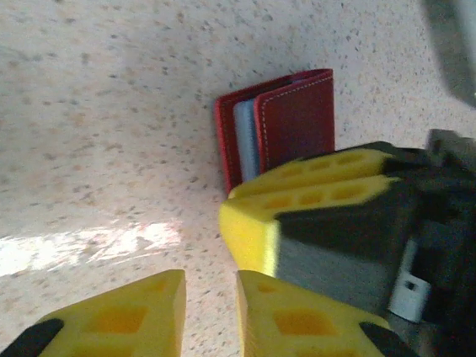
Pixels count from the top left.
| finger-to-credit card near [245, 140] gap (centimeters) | 8.9 |
